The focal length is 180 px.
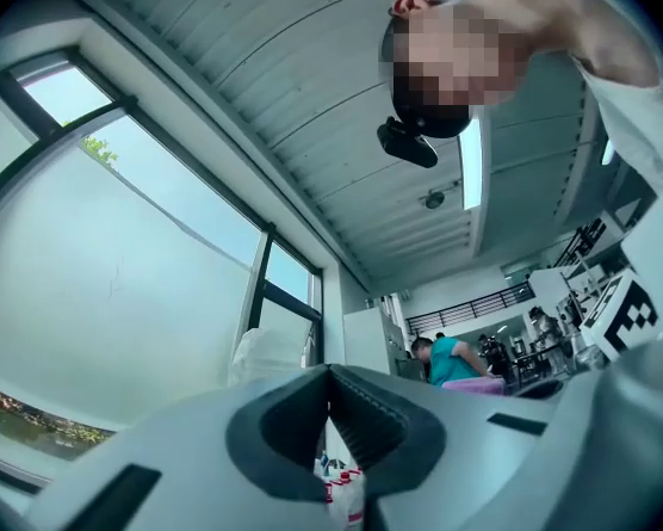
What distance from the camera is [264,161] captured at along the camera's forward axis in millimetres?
1371

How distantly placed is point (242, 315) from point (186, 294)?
0.419 m

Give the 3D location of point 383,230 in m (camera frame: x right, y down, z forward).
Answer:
(0.685, -0.460, 2.320)

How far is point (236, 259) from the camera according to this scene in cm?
132.9

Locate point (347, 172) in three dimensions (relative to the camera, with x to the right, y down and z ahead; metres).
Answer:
(0.164, -0.927, 1.685)

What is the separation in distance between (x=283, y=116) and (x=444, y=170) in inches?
64.73

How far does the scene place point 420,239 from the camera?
8.059 feet

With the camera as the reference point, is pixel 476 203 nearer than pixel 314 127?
No

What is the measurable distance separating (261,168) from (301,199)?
0.474m

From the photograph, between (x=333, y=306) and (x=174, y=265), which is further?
(x=333, y=306)

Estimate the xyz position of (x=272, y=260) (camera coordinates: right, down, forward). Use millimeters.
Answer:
(-602, -52, 1777)

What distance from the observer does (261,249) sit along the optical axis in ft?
5.036

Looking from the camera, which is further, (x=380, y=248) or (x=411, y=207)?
(x=380, y=248)

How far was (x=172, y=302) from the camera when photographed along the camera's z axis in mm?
792

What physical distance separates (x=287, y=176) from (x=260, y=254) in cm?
80.9

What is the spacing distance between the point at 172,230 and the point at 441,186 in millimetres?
2507

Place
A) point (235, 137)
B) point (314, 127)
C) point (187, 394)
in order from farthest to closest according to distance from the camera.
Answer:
1. point (314, 127)
2. point (235, 137)
3. point (187, 394)

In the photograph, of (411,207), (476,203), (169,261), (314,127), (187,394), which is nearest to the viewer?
(187,394)

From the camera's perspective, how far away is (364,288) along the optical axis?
3070 millimetres

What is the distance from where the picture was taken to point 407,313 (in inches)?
198.11

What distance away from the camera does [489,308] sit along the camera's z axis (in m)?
4.171

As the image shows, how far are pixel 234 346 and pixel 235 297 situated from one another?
35.2 cm

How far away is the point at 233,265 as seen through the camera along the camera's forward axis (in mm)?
1277
